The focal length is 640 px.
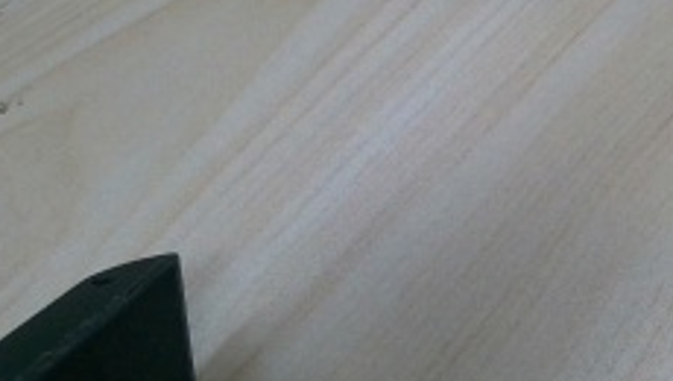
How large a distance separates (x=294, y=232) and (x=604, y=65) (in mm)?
69

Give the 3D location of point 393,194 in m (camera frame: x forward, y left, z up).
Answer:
(0.113, -0.010, -0.001)

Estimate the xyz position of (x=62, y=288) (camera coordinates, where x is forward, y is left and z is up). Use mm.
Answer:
(112, 45, -17)

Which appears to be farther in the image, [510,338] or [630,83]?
[630,83]

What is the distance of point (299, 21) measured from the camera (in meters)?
0.14

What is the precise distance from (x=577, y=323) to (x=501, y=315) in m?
0.01

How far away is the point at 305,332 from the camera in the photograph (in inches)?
4.02

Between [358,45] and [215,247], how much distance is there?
0.165ft

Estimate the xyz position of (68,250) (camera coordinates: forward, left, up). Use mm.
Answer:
(116, 45, -11)

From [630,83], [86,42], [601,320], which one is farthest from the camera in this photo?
[86,42]

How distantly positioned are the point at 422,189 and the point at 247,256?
0.106ft

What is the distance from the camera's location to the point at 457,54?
12.7 cm

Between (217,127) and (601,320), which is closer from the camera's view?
(601,320)

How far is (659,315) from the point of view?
9.4cm

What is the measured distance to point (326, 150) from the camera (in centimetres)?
12.0

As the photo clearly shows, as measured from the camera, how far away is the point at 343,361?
0.324ft

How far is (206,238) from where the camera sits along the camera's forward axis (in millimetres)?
114

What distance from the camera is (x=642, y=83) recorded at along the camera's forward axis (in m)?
0.12

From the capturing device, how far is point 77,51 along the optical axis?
0.14m

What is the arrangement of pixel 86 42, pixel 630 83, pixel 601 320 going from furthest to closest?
pixel 86 42 > pixel 630 83 > pixel 601 320

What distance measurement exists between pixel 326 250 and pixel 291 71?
4.0 centimetres

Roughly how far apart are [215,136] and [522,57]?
0.203 feet
